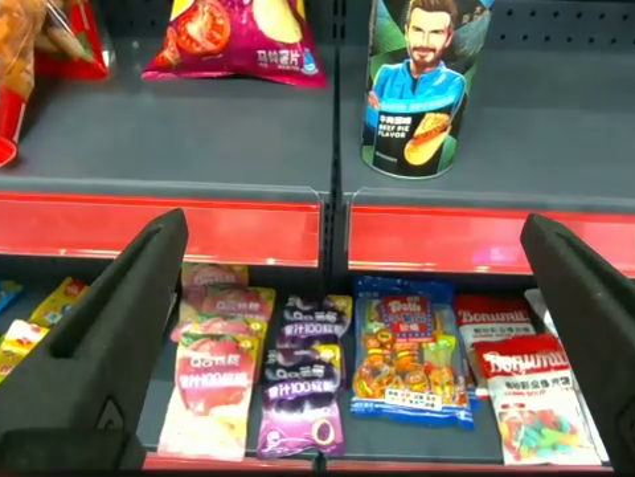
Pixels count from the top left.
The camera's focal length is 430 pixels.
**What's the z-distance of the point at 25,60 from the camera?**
The camera is 13.4 inches from the point at 25,60.

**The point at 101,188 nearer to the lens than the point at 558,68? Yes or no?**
yes

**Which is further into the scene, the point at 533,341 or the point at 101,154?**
The farther one is the point at 533,341.

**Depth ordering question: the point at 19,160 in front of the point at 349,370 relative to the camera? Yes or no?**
yes

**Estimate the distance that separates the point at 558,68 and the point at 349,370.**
About 17.8 inches, straight-line.

